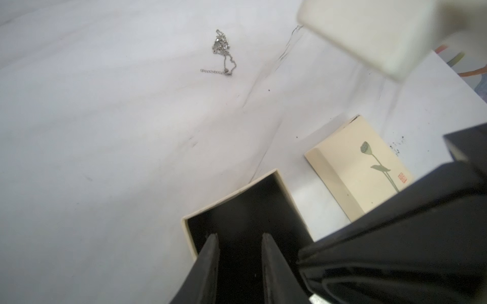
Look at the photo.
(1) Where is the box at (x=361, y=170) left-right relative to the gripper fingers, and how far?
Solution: 124 mm to the right
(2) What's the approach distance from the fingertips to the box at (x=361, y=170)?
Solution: about 86 mm
